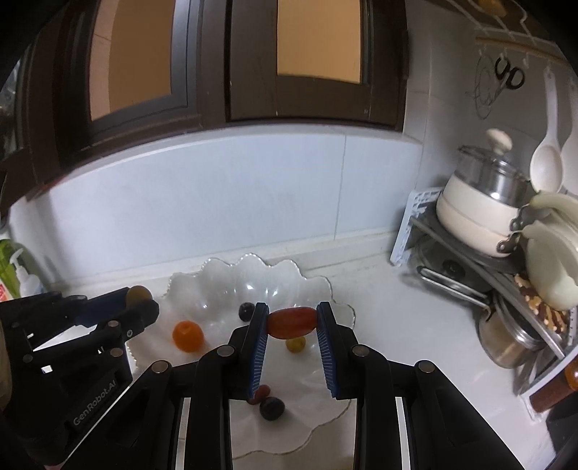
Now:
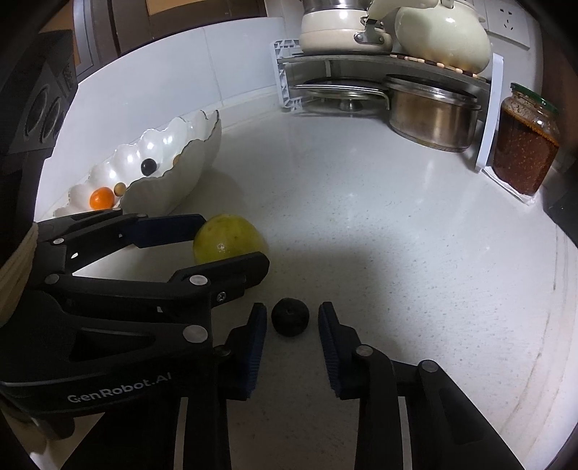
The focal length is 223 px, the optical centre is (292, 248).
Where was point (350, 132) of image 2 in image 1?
[446, 335]
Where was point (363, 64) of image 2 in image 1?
hidden
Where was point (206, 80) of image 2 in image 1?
[328, 208]
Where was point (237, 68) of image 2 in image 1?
[362, 202]
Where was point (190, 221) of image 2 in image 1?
moved
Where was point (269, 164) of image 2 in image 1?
hidden
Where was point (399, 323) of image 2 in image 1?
out of view
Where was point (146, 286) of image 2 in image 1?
on the gripper
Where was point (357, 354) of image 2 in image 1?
on the gripper
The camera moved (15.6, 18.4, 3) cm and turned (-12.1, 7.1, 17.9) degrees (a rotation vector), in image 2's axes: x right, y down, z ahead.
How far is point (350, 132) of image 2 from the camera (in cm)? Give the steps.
Match in image 1: (446, 335)
Lens distortion: too large to triangulate
Depth: about 30.9 cm
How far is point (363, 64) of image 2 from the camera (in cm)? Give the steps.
Match in image 1: hidden, so can't triangulate
Depth: about 38.7 cm
